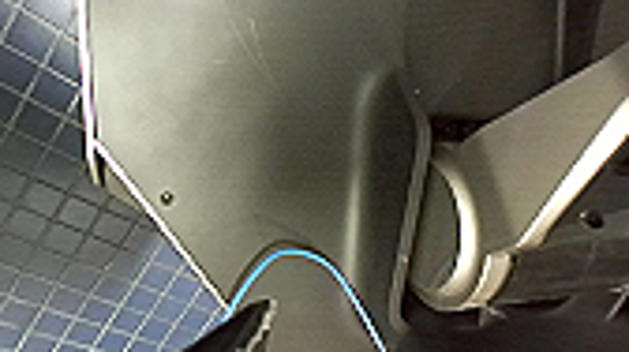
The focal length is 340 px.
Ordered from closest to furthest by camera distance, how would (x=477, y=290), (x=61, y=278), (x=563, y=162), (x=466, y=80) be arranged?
(x=563, y=162) → (x=477, y=290) → (x=466, y=80) → (x=61, y=278)

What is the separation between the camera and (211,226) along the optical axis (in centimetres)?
25.8

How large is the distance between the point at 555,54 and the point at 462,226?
24.7 cm

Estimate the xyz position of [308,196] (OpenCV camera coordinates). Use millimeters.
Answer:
(-1, 9, 270)

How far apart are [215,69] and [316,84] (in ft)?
0.242

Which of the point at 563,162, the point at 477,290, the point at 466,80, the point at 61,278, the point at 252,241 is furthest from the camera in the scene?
the point at 61,278

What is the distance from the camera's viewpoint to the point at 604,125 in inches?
6.32

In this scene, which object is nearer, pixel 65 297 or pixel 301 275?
pixel 301 275

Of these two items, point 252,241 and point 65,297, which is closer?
point 252,241

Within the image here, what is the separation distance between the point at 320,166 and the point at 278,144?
37 mm

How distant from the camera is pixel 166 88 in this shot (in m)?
0.230

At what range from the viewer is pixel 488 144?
210 mm

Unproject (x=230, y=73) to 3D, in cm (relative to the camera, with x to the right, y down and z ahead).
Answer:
(-5.7, -8.0, 23.8)

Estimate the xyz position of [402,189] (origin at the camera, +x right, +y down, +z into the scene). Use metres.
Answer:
(0.069, 0.003, 0.249)

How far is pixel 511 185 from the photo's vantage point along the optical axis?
0.646 feet

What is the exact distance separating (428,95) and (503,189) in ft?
0.458

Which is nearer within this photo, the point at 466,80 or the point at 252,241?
the point at 252,241

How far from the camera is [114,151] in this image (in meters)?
0.229

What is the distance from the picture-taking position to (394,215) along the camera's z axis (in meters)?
0.258

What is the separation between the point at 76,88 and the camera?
478 millimetres

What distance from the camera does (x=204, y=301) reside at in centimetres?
64.5

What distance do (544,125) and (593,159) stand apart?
2.9cm

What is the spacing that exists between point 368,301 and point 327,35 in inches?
8.72
